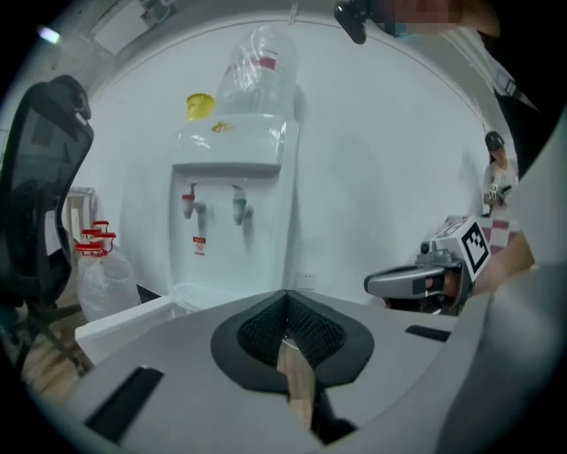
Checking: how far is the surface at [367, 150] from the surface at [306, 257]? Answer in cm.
That's roughly 54.8 cm.

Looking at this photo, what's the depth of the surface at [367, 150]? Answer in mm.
The camera is 492 mm from the surface at [367, 150].

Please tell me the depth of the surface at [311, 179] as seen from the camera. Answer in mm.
Looks like 515 mm.

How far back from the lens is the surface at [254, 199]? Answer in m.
I'd say 0.269 m.

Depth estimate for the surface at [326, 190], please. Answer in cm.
Estimated at 51.9 cm.

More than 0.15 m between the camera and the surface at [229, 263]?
Yes.

